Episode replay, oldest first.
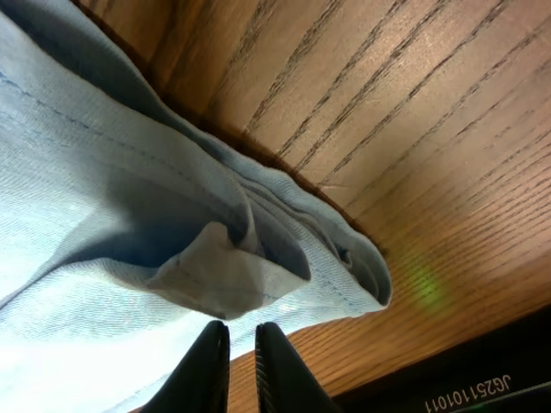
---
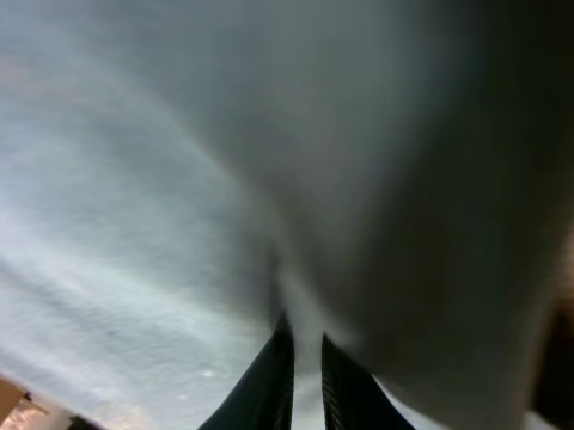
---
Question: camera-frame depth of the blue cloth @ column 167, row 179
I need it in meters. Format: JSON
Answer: {"estimate_m": 0.093}

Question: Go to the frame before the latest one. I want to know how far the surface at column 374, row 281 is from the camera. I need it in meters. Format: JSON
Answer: {"estimate_m": 0.138}

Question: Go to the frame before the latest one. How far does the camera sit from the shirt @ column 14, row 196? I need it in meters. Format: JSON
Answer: {"estimate_m": 0.094}

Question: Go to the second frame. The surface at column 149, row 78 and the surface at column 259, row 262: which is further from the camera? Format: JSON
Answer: {"estimate": "surface at column 259, row 262"}

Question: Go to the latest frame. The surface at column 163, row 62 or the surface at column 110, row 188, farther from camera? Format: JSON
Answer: {"estimate": "surface at column 110, row 188"}

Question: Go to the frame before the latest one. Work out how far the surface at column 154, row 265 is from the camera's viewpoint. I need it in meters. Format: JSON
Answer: {"estimate_m": 0.118}

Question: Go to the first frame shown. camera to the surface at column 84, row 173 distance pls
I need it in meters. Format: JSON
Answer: {"estimate_m": 0.093}

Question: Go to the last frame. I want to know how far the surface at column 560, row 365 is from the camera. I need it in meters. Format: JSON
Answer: {"estimate_m": 0.088}

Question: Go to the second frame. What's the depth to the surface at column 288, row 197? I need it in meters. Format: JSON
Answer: {"estimate_m": 0.081}

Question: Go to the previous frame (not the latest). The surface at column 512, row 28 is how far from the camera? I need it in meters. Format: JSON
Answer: {"estimate_m": 0.086}

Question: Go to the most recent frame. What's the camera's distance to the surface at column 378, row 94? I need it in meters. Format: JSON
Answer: {"estimate_m": 0.060}

